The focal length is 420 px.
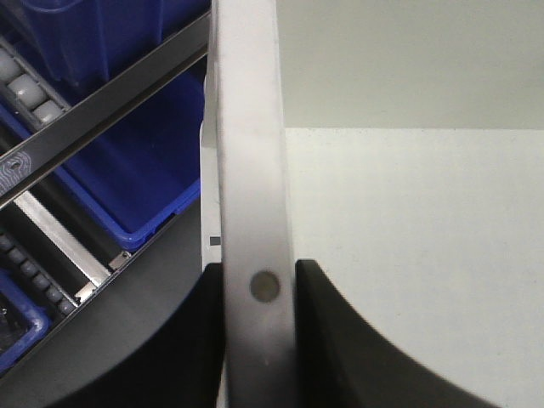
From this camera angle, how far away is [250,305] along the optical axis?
90 mm

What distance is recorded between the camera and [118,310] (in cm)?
106.6

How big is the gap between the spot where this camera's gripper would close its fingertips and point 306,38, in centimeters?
17.8

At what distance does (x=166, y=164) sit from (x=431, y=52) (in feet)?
3.068

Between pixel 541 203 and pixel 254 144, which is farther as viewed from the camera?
pixel 541 203

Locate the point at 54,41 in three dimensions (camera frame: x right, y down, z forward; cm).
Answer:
(-18.4, -12.8, 38.1)

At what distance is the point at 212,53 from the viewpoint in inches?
5.31

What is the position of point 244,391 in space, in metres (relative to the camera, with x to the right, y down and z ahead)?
(-0.003, 0.042, 0.087)

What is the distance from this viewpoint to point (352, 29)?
0.248 metres

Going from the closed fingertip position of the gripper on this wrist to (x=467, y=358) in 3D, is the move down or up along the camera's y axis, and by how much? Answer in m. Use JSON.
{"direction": "down", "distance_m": 0.096}

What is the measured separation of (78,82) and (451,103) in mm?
362

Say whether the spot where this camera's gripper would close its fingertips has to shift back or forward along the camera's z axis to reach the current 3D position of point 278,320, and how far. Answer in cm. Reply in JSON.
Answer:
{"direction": "back", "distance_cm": 3.1}

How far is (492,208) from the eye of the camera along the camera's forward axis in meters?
0.331

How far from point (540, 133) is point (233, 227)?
1.146ft

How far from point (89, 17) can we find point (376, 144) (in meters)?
0.264

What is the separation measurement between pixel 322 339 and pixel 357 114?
0.808 ft

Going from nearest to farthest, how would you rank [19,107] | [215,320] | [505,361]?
1. [215,320]
2. [505,361]
3. [19,107]

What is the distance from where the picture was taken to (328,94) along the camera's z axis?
0.281 m

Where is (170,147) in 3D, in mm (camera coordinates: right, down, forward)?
(-244, -100, 1140)

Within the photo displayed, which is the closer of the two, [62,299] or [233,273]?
[233,273]

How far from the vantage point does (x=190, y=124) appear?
114.9 centimetres

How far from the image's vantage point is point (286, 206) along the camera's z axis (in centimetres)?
9.6

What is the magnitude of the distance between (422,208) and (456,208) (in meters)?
0.029

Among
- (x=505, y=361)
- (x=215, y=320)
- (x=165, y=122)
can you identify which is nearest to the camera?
(x=215, y=320)

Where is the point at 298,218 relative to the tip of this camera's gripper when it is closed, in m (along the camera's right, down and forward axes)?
(0.031, -0.003, 0.224)

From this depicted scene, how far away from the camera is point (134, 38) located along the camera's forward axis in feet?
1.484
